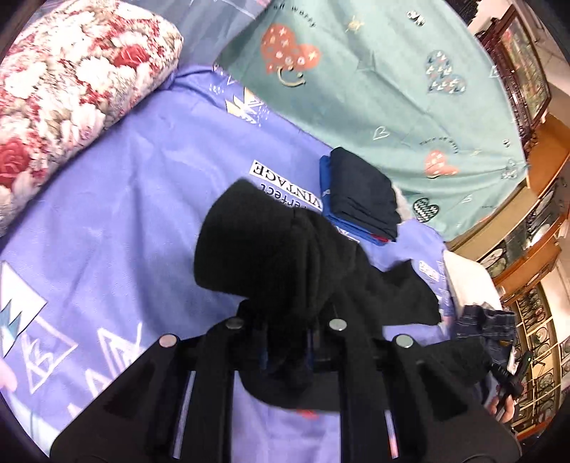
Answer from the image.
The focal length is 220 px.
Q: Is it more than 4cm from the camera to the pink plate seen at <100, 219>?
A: I can't tell, because I don't see any pink plate.
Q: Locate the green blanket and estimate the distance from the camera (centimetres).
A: <374, 81>, 43.2cm
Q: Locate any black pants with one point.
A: <271, 246>
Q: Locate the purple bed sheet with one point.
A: <117, 199>
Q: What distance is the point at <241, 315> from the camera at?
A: Roughly 9.2cm from the viewpoint.
